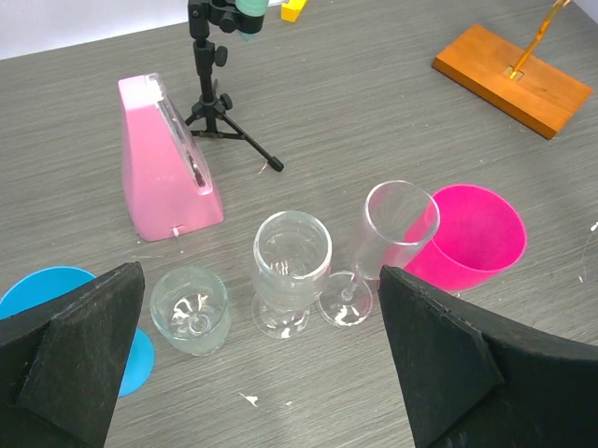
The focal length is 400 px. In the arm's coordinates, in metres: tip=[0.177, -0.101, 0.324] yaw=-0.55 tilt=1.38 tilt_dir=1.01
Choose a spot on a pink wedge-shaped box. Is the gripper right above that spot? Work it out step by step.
Pink wedge-shaped box: at (172, 196)
Going straight down, the gripper lands at: (253, 386)
Offset right in the image ~ -0.090 m
Offset up in the image ~ 0.185 m
Image right, in the arm's axes = (cos(yaw), sin(yaw)) = (cos(-0.55), sin(-0.55)) = (0.853, -0.523)
Image up, in the arm's axes = (-sin(yaw), cos(yaw)) = (0.523, 0.853)
Move = offset right * image right + offset up * image up = -0.090 * (0.853, -0.523) + 0.185 * (0.523, 0.853) = (0.020, 0.205) m
Target = tip + move = (0.177, -0.101) + (0.020, 0.205) = (0.197, 0.104) m
Length of the move = sqrt(0.020**2 + 0.205**2) = 0.206 m
Lined up (within 0.02 m)? 0.206 >= 0.02, so no
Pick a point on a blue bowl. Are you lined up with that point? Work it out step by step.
Blue bowl: at (50, 282)
Going straight down, the gripper lands at: (253, 386)
Offset right in the image ~ -0.161 m
Offset up in the image ~ 0.058 m
Image right, in the arm's axes = (cos(yaw), sin(yaw)) = (cos(-0.55), sin(-0.55)) = (0.853, -0.523)
Image up, in the arm's axes = (-sin(yaw), cos(yaw)) = (0.523, 0.853)
Move = offset right * image right + offset up * image up = -0.161 * (0.853, -0.523) + 0.058 * (0.523, 0.853) = (-0.107, 0.134) m
Target = tip + move = (0.177, -0.101) + (-0.107, 0.134) = (0.070, 0.033) m
Length of the move = sqrt((-0.107)**2 + 0.134**2) = 0.171 m
Lined up (within 0.02 m)? 0.171 >= 0.02, so no
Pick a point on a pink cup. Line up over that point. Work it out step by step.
Pink cup: at (475, 247)
Going straight down, the gripper lands at: (253, 386)
Offset right in the image ~ 0.208 m
Offset up in the image ~ 0.108 m
Image right, in the arm's axes = (cos(yaw), sin(yaw)) = (cos(-0.55), sin(-0.55)) = (0.853, -0.523)
Image up, in the arm's axes = (-sin(yaw), cos(yaw)) = (0.523, 0.853)
Move = offset right * image right + offset up * image up = 0.208 * (0.853, -0.523) + 0.108 * (0.523, 0.853) = (0.234, -0.017) m
Target = tip + move = (0.177, -0.101) + (0.234, -0.017) = (0.411, -0.118) m
Length of the move = sqrt(0.234**2 + (-0.017)**2) = 0.235 m
Lined up before moving (within 0.02 m)? 0.235 >= 0.02, so no
